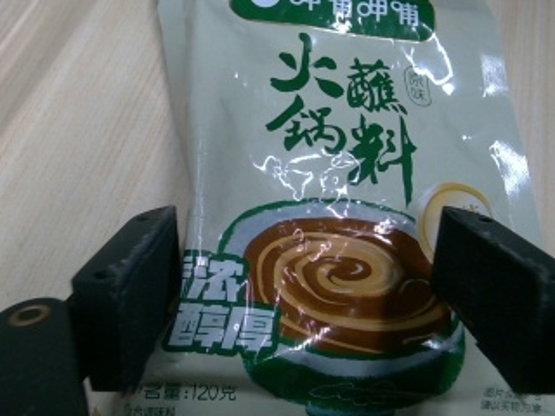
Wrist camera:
[INFO] depth to the packet near column 340, row 174: 4.1 inches.
[INFO] depth to the surface at column 356, row 118: 4.3 inches.
[INFO] the surface at column 384, row 122 distance from viewpoint: 4.4 inches.
[INFO] camera depth of the surface at column 538, row 236: 4.6 inches.
[INFO] the surface at column 9, row 99 camera distance: 4.7 inches.
[INFO] the packet near column 340, row 174 to the surface at column 524, row 175 straight line: 2.7 inches.
